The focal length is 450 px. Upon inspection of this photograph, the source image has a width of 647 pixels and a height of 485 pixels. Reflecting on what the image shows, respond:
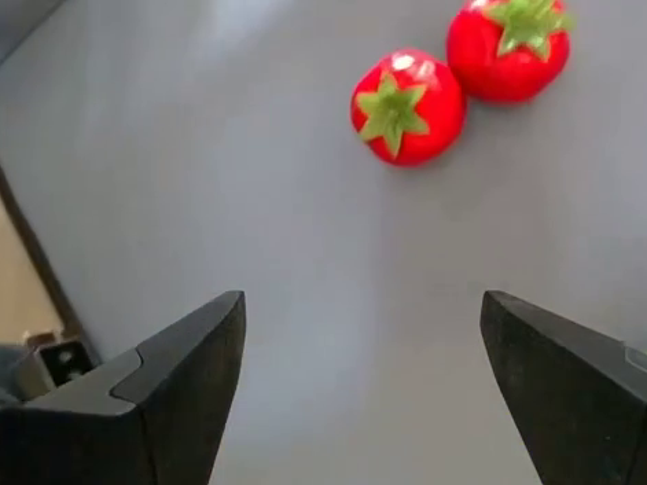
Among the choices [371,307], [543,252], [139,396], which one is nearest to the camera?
[139,396]

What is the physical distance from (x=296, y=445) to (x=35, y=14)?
1.472ft

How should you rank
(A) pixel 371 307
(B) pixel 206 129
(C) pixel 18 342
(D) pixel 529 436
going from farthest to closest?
(C) pixel 18 342, (B) pixel 206 129, (A) pixel 371 307, (D) pixel 529 436

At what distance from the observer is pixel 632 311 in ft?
0.88

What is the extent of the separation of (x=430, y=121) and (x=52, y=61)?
0.37m

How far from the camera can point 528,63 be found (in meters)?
0.24

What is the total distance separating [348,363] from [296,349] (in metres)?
0.04

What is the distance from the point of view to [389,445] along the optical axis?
0.31 m

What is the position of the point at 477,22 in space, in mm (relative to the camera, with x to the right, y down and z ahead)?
(86, -122, 246)

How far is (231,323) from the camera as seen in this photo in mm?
93

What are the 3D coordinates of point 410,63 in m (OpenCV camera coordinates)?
(0.050, -0.103, 0.258)

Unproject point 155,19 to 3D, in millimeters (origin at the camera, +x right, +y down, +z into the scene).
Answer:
(-146, -194, 391)

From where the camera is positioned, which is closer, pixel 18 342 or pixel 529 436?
pixel 529 436

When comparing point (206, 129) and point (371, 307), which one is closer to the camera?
point (371, 307)

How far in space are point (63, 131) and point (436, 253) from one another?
353 millimetres

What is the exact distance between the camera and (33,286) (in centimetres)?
41.2

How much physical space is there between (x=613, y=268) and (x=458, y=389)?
0.12m

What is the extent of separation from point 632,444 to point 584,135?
270mm

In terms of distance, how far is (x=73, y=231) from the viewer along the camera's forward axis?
0.40m

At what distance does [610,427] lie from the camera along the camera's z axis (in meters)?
0.07

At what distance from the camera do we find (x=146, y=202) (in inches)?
15.03

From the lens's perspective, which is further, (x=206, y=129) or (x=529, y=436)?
(x=206, y=129)

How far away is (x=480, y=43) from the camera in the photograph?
0.25 metres
